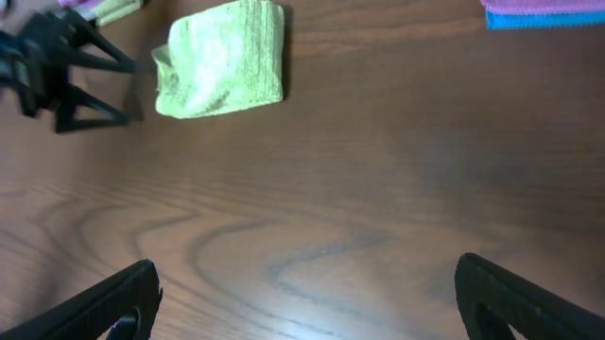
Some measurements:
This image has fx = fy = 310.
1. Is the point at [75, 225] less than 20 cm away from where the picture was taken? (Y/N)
N
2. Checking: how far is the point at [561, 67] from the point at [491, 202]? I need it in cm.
11.5
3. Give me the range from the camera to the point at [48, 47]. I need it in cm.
27.8
